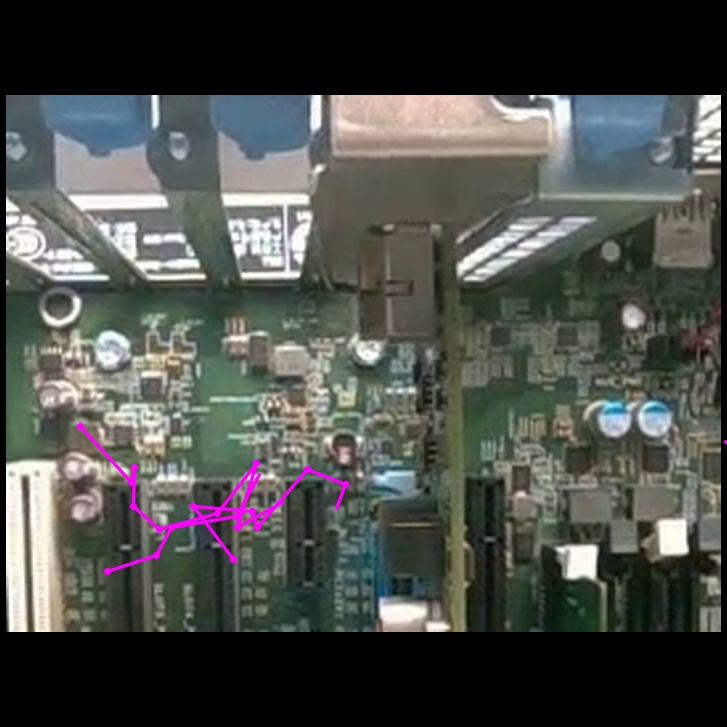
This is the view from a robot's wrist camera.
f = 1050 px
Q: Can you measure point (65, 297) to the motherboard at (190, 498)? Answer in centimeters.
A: 5.5
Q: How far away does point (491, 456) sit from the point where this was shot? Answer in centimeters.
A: 25.0
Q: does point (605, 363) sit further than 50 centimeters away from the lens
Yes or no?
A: No
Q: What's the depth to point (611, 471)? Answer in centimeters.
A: 25.2
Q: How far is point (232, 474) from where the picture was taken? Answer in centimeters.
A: 24.6
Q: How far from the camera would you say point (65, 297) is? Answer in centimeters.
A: 24.5
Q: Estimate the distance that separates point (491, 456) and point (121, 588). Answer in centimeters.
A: 9.3
